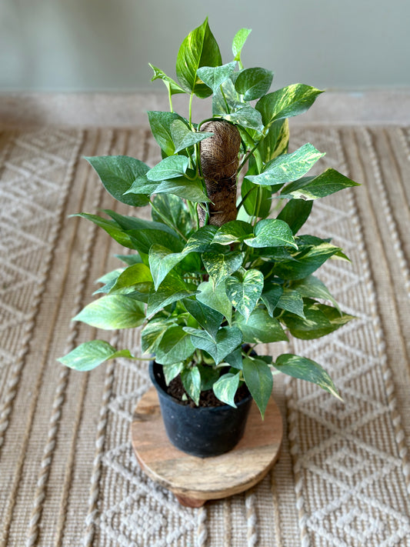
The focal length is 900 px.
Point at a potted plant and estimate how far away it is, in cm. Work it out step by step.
Location: (216, 244)
Edges: (201, 453), (244, 28)
Apparent span = sqrt((244 - 201)**2 + (453 - 28)**2) = 427 px
Actual span ~ 69.1 cm
Depth = focal length * actual span / apparent span = 900 * 69.1 / 427 = 145.6 cm
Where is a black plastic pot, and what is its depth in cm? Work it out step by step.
Location: (200, 421)
Edges: (149, 375), (238, 441)
Apparent span = sqrt((238 - 149)**2 + (441 - 375)**2) = 111 px
Actual span ~ 20.7 cm
Depth = focal length * actual span / apparent span = 900 * 20.7 / 111 = 167.8 cm
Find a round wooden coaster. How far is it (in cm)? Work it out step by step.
Location: (205, 469)
Edges: (134, 451), (277, 458)
Apparent span = sqrt((277 - 134)**2 + (458 - 451)**2) = 143 px
Actual span ~ 27.7 cm
Depth = focal length * actual span / apparent span = 900 * 27.7 / 143 = 174.3 cm
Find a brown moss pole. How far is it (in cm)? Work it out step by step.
Location: (220, 171)
Edges: (219, 225), (221, 120)
Apparent span = sqrt((221 - 219)**2 + (225 - 120)**2) = 105 px
Actual span ~ 16.3 cm
Depth = focal length * actual span / apparent span = 900 * 16.3 / 105 = 139.7 cm
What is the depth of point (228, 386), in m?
1.520
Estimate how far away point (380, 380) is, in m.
1.981
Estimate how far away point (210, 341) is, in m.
1.467
